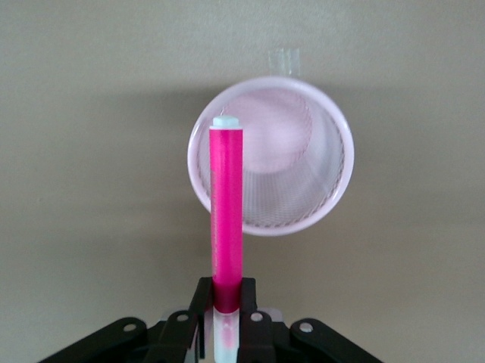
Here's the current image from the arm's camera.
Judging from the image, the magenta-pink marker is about 9.6 cm long.
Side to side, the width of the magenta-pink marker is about 1.4 cm.
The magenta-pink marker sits 12.5 cm from the camera.
